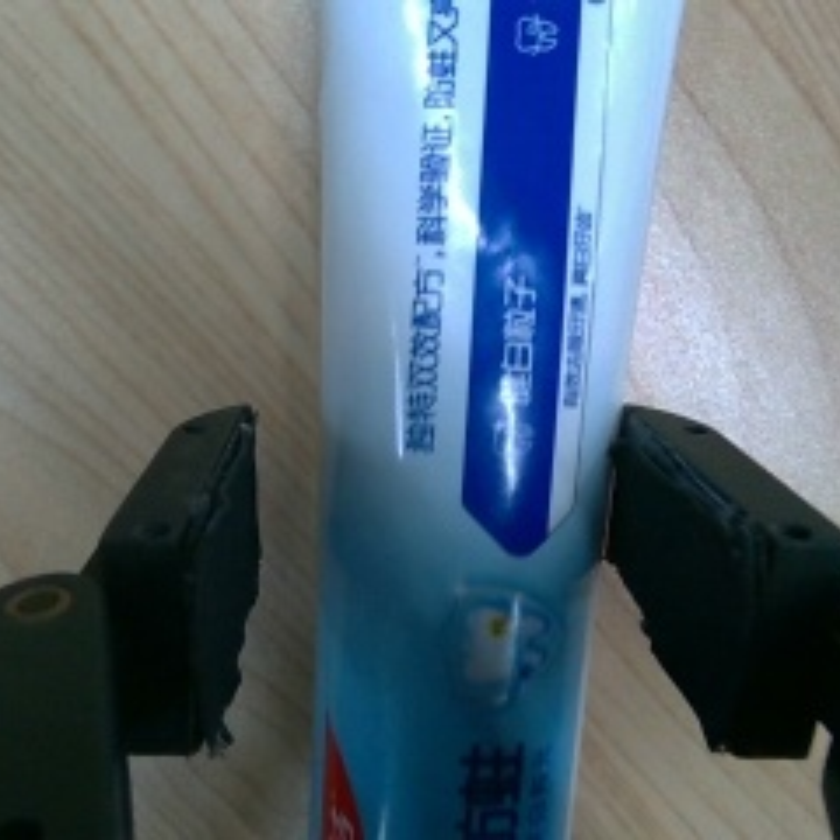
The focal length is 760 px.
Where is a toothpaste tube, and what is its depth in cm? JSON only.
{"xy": [470, 351], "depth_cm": 7.8}
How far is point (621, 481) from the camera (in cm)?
8.9
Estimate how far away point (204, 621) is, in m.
0.072
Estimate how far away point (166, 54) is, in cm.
11.4
